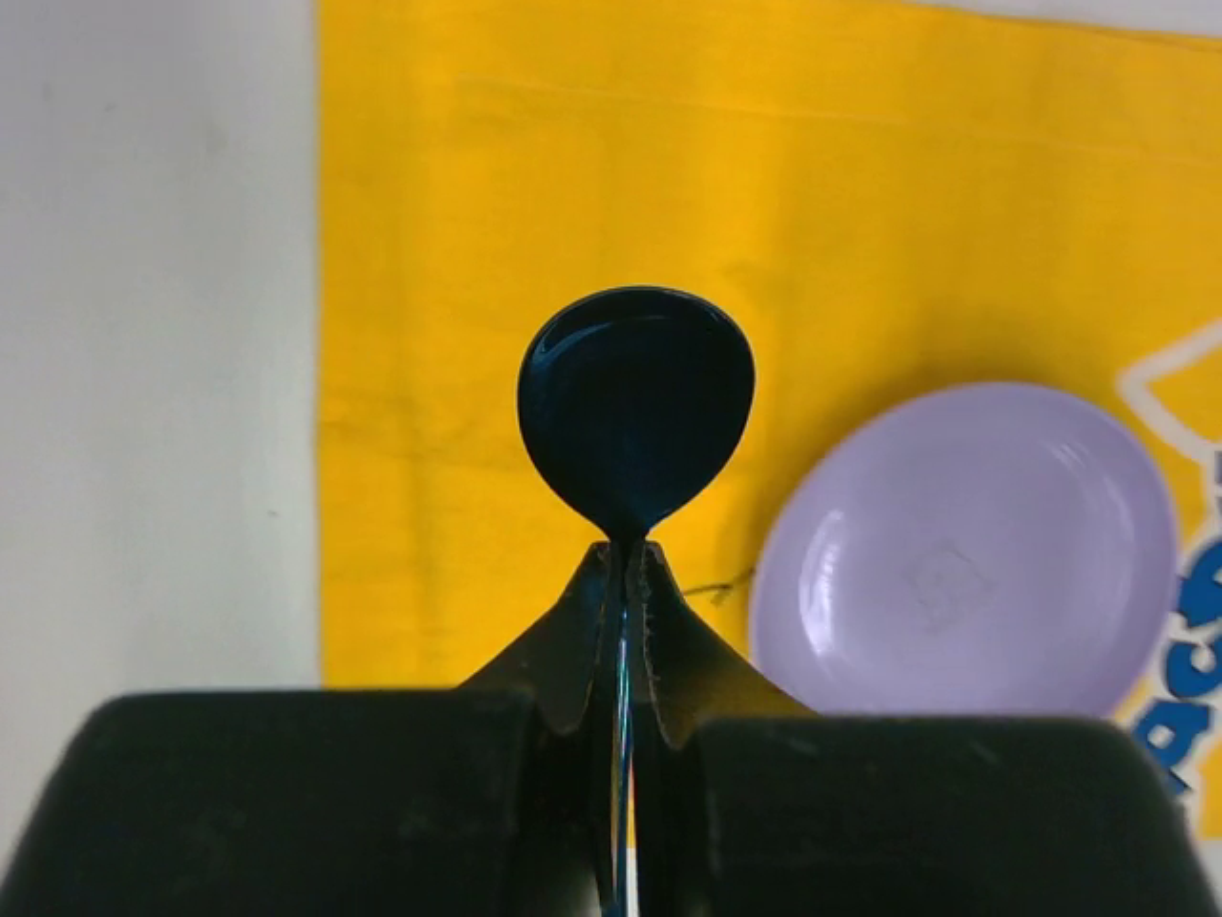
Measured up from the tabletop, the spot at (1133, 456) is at 0.023 m.
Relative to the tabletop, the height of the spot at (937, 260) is 0.000 m.
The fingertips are 0.169 m off the tabletop.
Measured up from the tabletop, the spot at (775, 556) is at 0.019 m.
